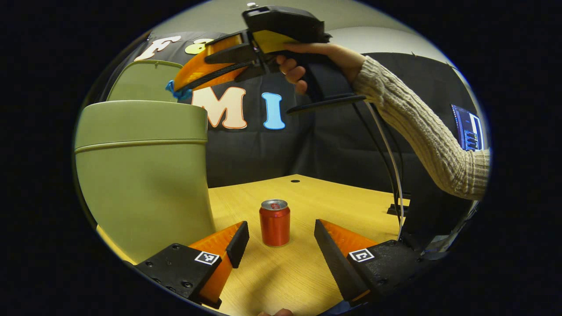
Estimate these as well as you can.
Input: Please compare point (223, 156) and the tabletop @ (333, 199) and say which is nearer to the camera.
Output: That's the tabletop @ (333, 199).
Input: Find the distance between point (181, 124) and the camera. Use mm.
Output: Roughly 114 millimeters.
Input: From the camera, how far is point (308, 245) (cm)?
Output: 23 centimeters from the camera.
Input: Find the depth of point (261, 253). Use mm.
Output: It's about 210 millimeters away.
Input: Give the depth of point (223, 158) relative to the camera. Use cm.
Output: Around 70 centimeters.
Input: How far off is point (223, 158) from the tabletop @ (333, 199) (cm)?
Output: Approximately 57 centimeters.
